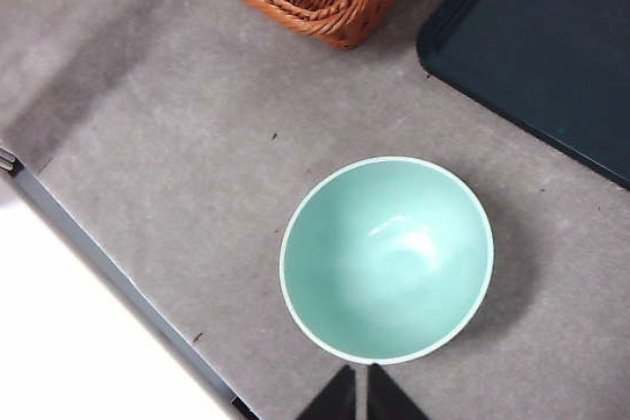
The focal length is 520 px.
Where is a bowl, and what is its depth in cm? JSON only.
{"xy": [386, 259], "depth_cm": 34.4}
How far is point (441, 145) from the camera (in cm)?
36.0
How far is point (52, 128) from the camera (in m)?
0.460
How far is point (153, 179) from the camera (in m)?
0.414
